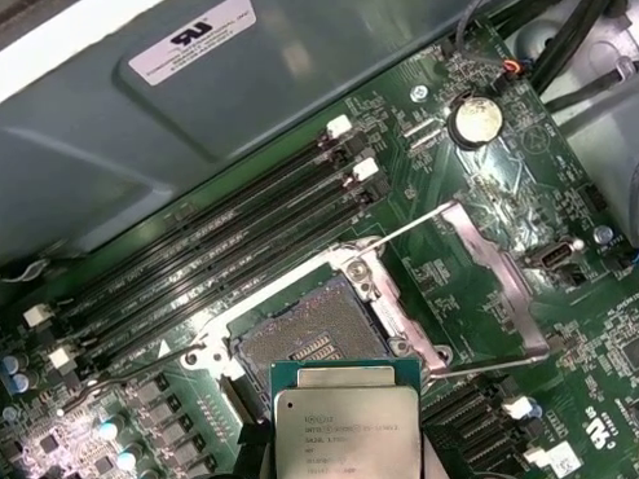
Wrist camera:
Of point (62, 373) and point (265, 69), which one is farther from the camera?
point (62, 373)
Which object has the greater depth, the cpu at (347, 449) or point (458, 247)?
point (458, 247)
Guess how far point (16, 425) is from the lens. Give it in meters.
about 0.225m
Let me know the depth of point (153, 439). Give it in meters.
about 0.224m
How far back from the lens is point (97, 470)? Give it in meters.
about 0.224m
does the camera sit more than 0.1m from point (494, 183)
yes
